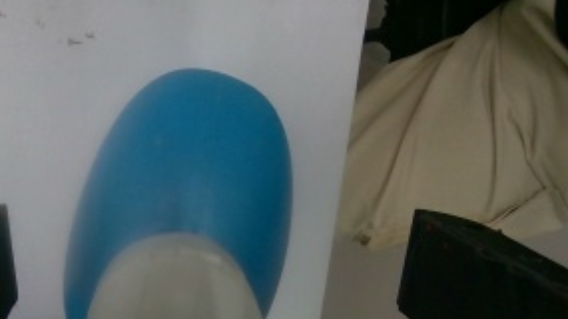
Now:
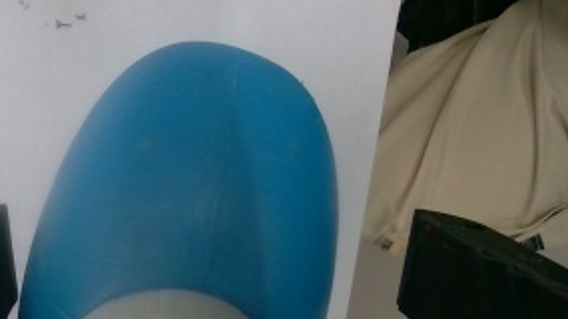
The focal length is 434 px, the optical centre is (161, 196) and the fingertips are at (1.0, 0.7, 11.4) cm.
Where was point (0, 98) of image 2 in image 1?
[17, 106]
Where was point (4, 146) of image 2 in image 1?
[20, 149]
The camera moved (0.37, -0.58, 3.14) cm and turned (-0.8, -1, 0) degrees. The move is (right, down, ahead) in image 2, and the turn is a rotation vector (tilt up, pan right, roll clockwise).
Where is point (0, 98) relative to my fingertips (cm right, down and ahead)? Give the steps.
In image 1: (17, 106)
Lens distortion: small
Corrected for the turn = (17, 106) rotated by (0.8, 1, 0) degrees = (25, 100)
Disparity in x = 25 - 0 = 25 px
Pixels from centre = 25 - 161 = -136 px
Depth = (focal length * move right - pixels from centre * move ahead) / disparity = (434 * 0.37 - (-136) * 3.14) / 25 = (160.58 - (-427.04)) / 25 = 587.62 / 25 = 23.5 cm
Right of the camera = (x - centre x) * depth / focal length = (0 - 161) * 23.5 / 434 = -8.7 cm
Down from the camera = (y - centre y) * depth / focal length = (98 - 196) * 23.5 / 434 = -5.3 cm
Offset = (right, down, depth) - fingertips = (-8.7, -5.3, 23.5) - (1.0, 0.7, 11.4) = (-9.7, -6.0, 12.1) cm
Between the fingers? no
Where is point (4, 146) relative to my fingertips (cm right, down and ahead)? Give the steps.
In image 1: (20, 149)
Lens distortion: small
Corrected for the turn = (20, 149) rotated by (0.8, 1, 0) degrees = (28, 143)
Disparity in x = 28 - 4 = 24 px
Pixels from centre = 28 - 161 = -133 px
Depth = (focal length * move right - pixels from centre * move ahead) / disparity = (434 * 0.37 - (-133) * 3.14) / 24 = (160.58 - (-417.62)) / 24 = 578.2 / 24 = 24.1 cm
Right of the camera = (x - centre x) * depth / focal length = (4 - 161) * 24.1 / 434 = -8.7 cm
Down from the camera = (y - centre y) * depth / focal length = (146 - 196) * 24.1 / 434 = -2.8 cm
Offset = (right, down, depth) - fingertips = (-8.7, -2.8, 24.1) - (1.0, 0.7, 11.4) = (-9.7, -3.5, 12.7) cm
Between the fingers? no
